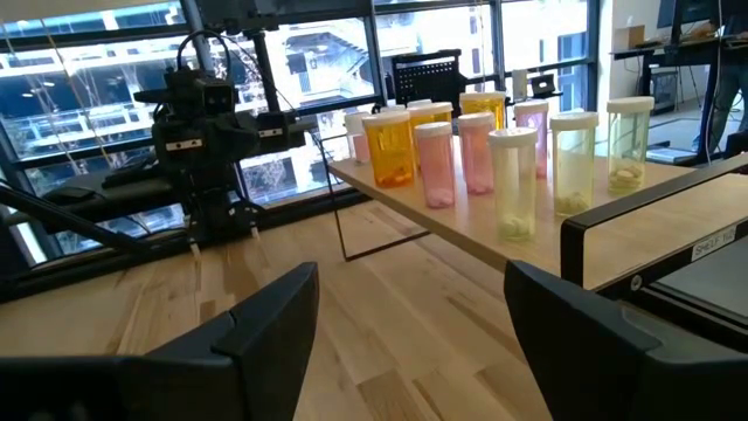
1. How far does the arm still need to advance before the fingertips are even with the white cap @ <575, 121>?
4.9 in.
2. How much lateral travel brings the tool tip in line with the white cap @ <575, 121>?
Right 3.9 in.
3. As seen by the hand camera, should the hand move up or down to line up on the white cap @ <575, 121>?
Up.
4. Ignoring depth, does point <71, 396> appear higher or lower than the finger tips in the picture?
Lower.
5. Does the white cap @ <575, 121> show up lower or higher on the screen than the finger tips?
Higher.
